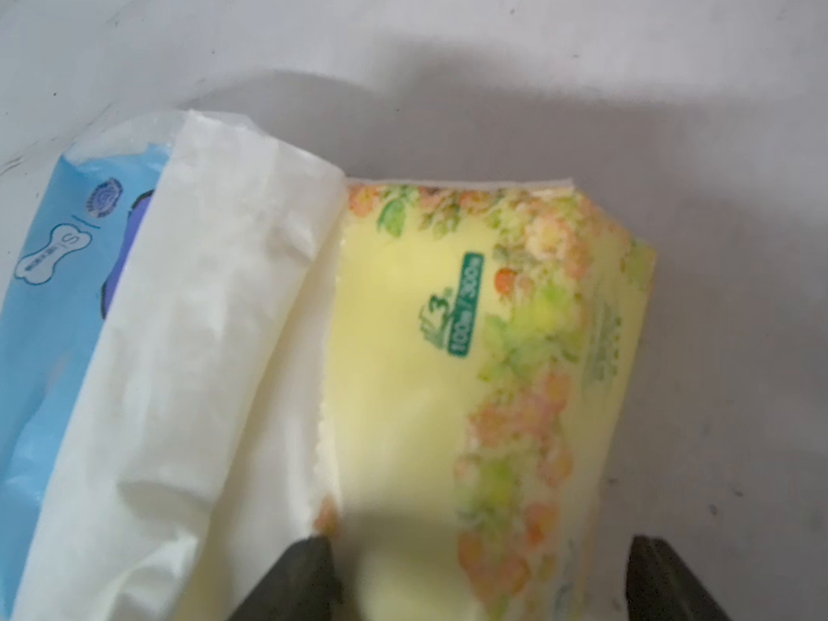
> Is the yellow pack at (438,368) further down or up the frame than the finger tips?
Up.
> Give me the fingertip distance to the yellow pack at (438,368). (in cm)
Around 3.9 cm.
